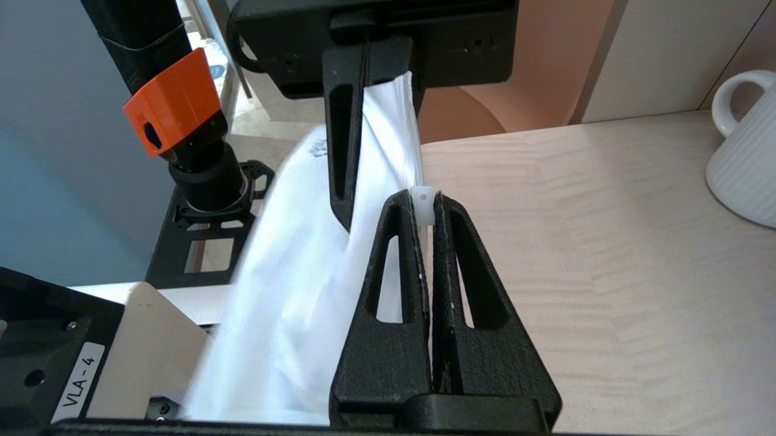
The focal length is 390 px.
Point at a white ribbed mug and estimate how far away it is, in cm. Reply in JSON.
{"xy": [745, 176], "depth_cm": 31.2}
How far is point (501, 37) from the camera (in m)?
0.156
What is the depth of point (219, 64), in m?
2.025
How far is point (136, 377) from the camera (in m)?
0.240
